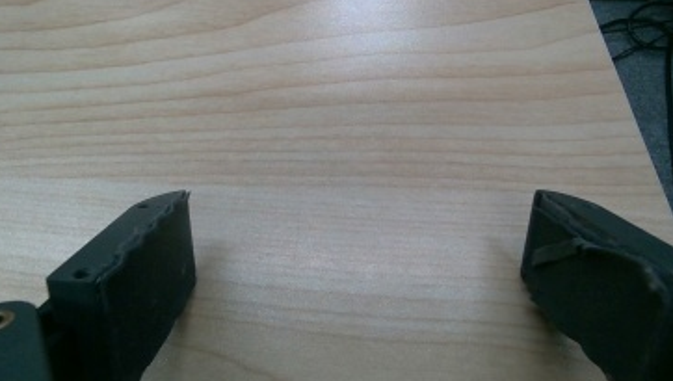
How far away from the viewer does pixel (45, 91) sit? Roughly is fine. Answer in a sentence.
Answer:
Relative to the camera, pixel (45, 91) sits at a depth of 127 millimetres.
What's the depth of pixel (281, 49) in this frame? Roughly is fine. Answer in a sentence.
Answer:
The depth at pixel (281, 49) is 137 millimetres.
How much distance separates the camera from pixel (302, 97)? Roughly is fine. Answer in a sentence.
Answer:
In this image, the depth of pixel (302, 97) is roughly 128 millimetres.
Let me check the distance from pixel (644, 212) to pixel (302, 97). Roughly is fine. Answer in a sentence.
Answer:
The distance of pixel (644, 212) from pixel (302, 97) is about 102 millimetres.
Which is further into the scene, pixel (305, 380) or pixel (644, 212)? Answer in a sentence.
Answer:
Out of pixel (305, 380) and pixel (644, 212), the one further from the camera is pixel (644, 212).
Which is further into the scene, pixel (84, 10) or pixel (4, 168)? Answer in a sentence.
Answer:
Of pixel (84, 10) and pixel (4, 168), the camera is farther from pixel (84, 10).
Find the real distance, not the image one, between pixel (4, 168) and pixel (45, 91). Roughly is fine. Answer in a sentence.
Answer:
Measured point to point, pixel (4, 168) and pixel (45, 91) are 29 millimetres apart.
